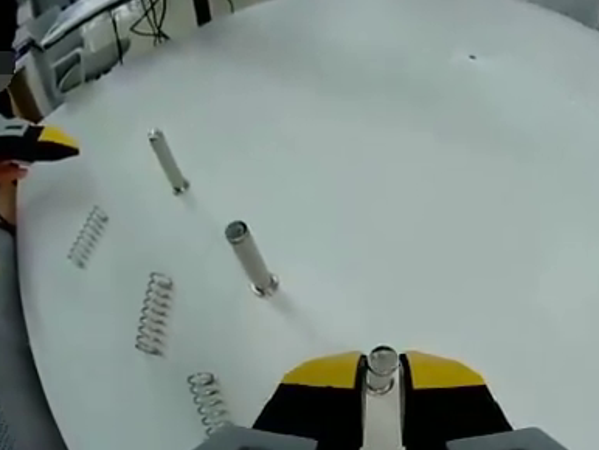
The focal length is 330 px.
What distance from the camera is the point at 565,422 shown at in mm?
112

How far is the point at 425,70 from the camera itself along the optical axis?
34.2 centimetres

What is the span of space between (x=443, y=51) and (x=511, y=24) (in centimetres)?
28.7

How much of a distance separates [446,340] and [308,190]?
0.143 metres

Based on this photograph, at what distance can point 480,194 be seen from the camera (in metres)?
0.218

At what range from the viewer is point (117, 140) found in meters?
0.338

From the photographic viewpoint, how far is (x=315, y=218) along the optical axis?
22.7cm

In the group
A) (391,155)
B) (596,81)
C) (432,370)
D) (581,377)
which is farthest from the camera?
(596,81)

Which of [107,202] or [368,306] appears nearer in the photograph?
[368,306]

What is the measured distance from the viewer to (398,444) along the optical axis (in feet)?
0.435

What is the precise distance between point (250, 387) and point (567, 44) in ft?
2.432

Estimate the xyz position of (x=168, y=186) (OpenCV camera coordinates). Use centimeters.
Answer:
(-11.5, -3.1, 27.0)

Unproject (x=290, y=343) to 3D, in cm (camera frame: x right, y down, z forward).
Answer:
(-0.7, 6.6, 17.6)

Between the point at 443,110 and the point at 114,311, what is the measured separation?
1.096ft

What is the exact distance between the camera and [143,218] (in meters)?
0.253

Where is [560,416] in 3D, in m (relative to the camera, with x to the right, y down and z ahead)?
(0.135, 0.111, 0.115)

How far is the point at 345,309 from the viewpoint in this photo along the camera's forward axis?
0.183m

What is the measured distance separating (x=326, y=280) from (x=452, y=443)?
0.146 meters

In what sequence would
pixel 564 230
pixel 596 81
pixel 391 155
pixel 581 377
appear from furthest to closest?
pixel 596 81 → pixel 391 155 → pixel 564 230 → pixel 581 377

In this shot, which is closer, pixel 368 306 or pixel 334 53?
pixel 368 306

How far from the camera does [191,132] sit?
1.037 feet

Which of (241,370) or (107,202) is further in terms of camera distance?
(107,202)

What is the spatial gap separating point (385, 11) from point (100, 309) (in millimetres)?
615
